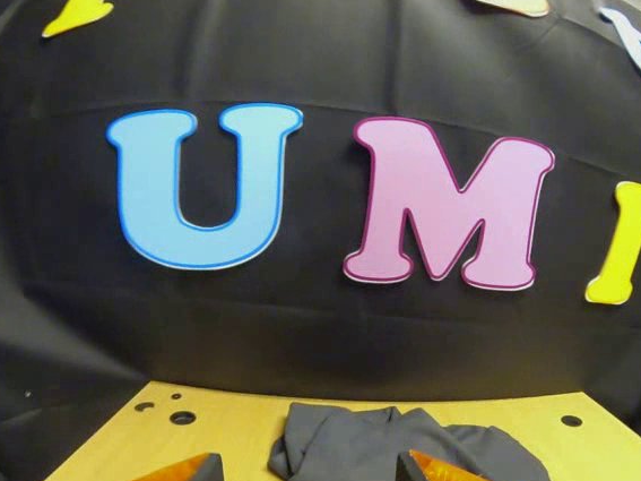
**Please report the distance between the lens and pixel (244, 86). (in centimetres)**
The camera sees pixel (244, 86) at a depth of 54.8 cm.

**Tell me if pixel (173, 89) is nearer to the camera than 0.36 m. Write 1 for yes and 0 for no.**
0

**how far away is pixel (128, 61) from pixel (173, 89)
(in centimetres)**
The Euclidean distance from pixel (173, 89) to pixel (128, 61) measures 13.6 cm.

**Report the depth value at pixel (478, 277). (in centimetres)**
The z-distance from the camera to pixel (478, 277) is 59.4 cm.

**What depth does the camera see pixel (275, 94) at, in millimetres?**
The camera is separated from pixel (275, 94) by 551 mm.

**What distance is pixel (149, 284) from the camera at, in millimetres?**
The z-distance from the camera to pixel (149, 284) is 619 mm.

